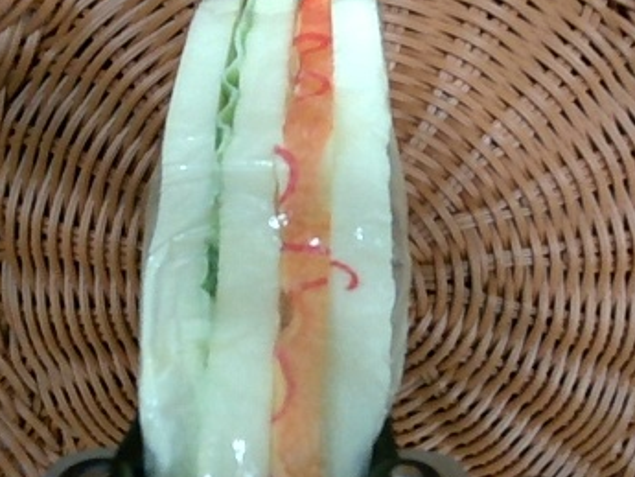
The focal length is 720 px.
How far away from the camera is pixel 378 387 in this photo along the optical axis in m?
0.127

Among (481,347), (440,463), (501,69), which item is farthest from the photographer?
(481,347)

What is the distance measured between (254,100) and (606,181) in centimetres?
11.1

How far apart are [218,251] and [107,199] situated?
9.4 centimetres

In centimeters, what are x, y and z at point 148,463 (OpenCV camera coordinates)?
(-3.0, 3.9, 12.9)

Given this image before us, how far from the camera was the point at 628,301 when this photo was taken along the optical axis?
0.707ft

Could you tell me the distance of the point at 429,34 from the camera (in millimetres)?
199

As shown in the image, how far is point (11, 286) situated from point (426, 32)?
14.9 cm

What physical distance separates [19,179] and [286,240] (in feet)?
0.387

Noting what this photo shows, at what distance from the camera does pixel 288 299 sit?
0.130 meters

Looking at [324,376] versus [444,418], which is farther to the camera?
[444,418]

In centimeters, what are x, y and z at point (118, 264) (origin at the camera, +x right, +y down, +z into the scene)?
(-6.1, 0.8, 22.1)

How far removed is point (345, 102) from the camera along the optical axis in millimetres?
152

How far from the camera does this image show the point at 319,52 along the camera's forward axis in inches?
6.27

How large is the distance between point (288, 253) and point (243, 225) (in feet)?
0.035

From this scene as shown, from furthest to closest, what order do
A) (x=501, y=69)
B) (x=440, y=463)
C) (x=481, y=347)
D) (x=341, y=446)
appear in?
(x=481, y=347) → (x=501, y=69) → (x=440, y=463) → (x=341, y=446)

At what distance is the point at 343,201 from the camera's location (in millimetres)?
140

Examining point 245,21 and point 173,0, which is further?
point 173,0

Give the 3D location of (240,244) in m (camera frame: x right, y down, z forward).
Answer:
(-0.015, 0.001, 0.135)

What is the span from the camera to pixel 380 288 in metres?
0.133

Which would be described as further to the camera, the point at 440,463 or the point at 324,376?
the point at 440,463

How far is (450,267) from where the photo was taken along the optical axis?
0.715 feet

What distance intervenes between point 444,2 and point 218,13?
0.065m
